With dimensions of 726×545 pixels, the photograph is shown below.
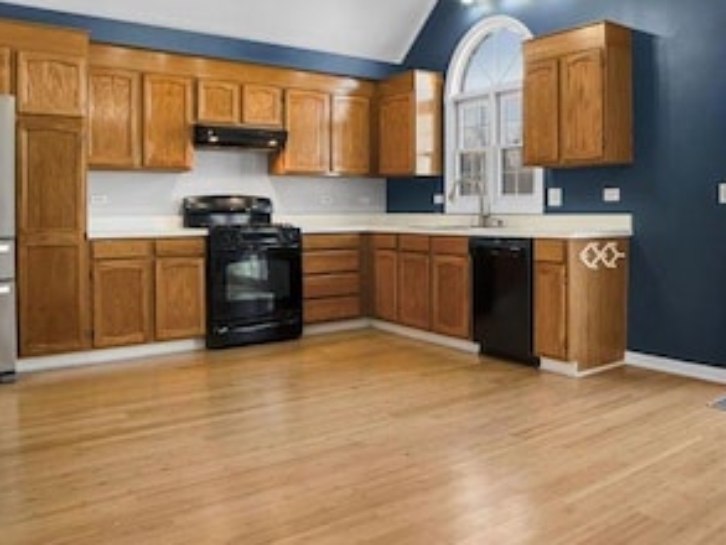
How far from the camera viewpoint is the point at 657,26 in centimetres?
422

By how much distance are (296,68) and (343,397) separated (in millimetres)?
3462

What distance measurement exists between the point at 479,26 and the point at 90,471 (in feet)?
15.0

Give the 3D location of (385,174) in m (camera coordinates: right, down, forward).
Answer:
(0.26, -1.01, 6.67)

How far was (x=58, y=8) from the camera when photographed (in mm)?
5321

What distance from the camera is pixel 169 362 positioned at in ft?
17.3

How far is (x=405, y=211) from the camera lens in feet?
22.6

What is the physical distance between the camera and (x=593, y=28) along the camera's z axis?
169 inches

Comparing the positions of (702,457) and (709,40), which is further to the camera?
(709,40)

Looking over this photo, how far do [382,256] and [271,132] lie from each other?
58.8 inches

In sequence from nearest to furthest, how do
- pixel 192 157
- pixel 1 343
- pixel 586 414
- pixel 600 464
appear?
pixel 600 464 → pixel 586 414 → pixel 1 343 → pixel 192 157

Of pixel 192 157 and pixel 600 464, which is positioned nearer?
pixel 600 464

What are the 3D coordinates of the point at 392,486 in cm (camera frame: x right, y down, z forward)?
(15, 85, 281)

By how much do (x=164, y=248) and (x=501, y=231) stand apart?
102 inches

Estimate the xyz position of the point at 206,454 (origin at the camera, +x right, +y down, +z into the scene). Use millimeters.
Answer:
(-677, 809, 3299)

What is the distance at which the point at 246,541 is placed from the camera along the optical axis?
2.46 metres

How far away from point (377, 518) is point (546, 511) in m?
0.62

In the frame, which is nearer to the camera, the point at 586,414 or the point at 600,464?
the point at 600,464

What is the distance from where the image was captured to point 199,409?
4.01m

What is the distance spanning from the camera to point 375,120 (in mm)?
6671

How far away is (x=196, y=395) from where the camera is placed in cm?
432

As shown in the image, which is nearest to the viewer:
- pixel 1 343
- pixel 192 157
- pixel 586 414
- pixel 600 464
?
pixel 600 464

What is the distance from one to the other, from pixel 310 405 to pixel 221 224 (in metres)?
2.41
